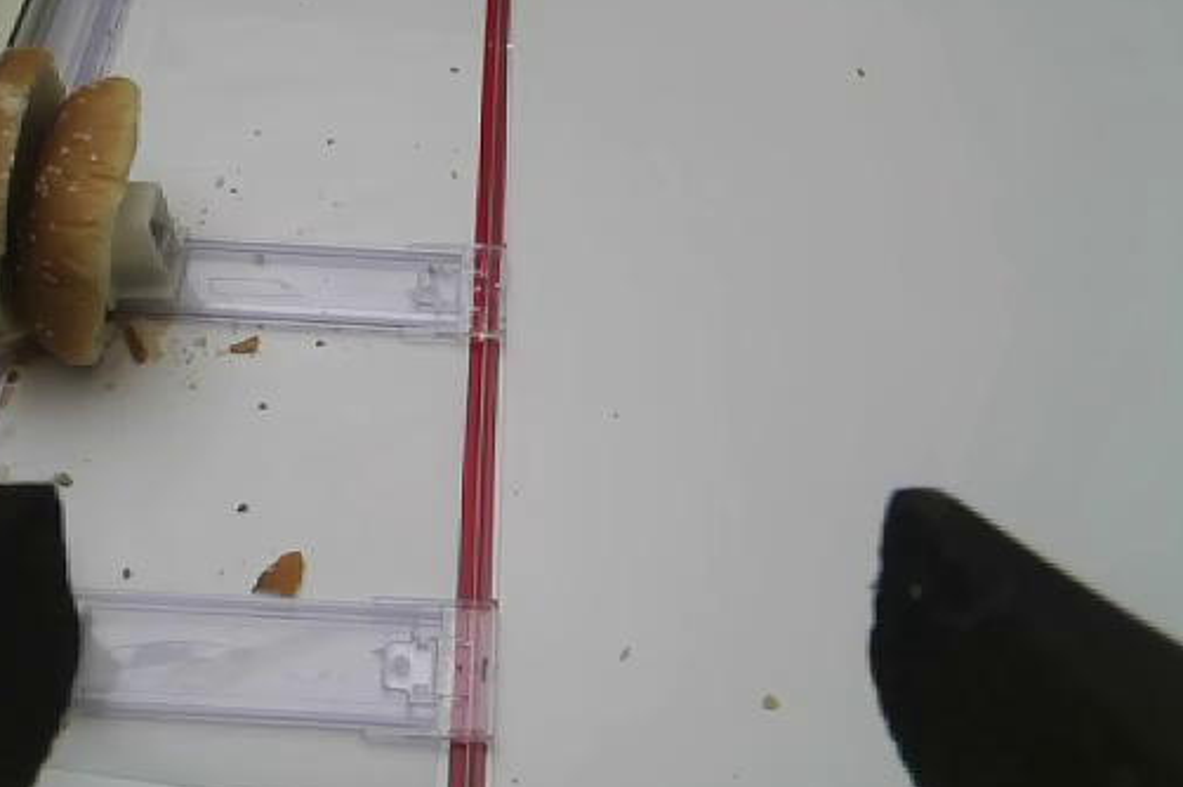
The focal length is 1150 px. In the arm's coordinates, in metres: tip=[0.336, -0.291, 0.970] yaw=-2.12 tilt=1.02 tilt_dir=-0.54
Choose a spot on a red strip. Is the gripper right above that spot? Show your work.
Red strip: at (477, 550)
Where the gripper would land: below the picture
Gap right in the picture ≈ 0.001 m
Gap up in the picture ≈ 0.090 m
Picture right, in the arm's axes = (cos(yaw), sin(yaw)) = (cos(-2.12), sin(-2.12)) = (-0.522, -0.853)
Picture up, in the arm's axes = (-sin(yaw), cos(yaw)) = (0.853, -0.522)
Move = gap right × picture right + gap up × picture up = 0.001 × (-0.522, -0.853) + 0.090 × (0.853, -0.522) = (0.076, -0.048) m
Target = tip + move = (0.336, -0.291) + (0.076, -0.048) = (0.412, -0.339) m
Distance to move = √(0.076² + (-0.048)²) = 0.090 m
Lined up (within 0.02 m)? 0.090 ≥ 0.02, so no
